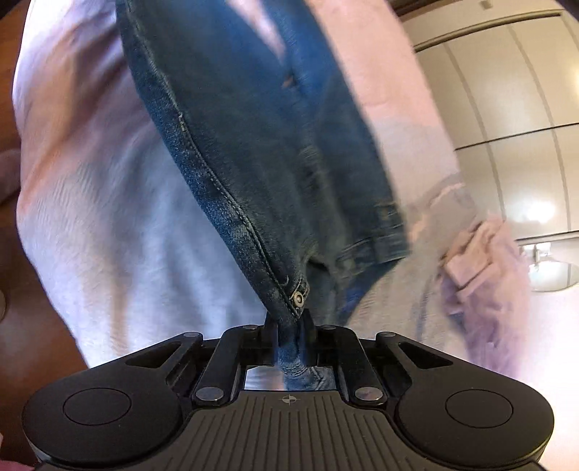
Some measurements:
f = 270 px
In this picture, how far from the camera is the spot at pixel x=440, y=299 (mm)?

The distance between the lens and the spot at pixel x=440, y=299 is 574 mm.

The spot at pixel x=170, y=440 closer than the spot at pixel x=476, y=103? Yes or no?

Yes

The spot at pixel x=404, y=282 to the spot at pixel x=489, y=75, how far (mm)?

The real-world distance between the spot at pixel x=404, y=282 and the spot at pixel x=489, y=75 is approximately 1901 mm.

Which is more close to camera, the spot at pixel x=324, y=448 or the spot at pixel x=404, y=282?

Comparing the spot at pixel x=324, y=448 and the spot at pixel x=404, y=282, the smaller distance from the camera belongs to the spot at pixel x=324, y=448.

